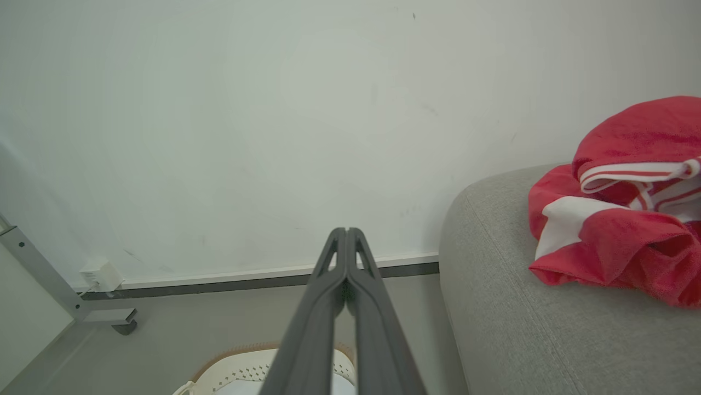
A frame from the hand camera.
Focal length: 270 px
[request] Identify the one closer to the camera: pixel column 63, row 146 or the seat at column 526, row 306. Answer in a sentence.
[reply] In the depth comparison of pixel column 63, row 146 and the seat at column 526, row 306, the closer one is the seat at column 526, row 306.
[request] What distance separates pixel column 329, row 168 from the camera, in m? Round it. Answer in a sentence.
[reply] From where the picture was taken, pixel column 329, row 168 is about 0.60 metres away.
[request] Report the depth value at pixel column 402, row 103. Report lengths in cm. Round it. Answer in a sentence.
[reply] The camera sees pixel column 402, row 103 at a depth of 51 centimetres.
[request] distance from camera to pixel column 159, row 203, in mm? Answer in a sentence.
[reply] Measured from the camera, pixel column 159, row 203 is 689 millimetres away.
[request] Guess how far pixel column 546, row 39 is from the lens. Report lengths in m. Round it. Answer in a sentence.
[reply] Along the camera's viewing axis, pixel column 546, row 39 is 0.44 metres out.
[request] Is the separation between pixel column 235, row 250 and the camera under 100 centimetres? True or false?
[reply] True
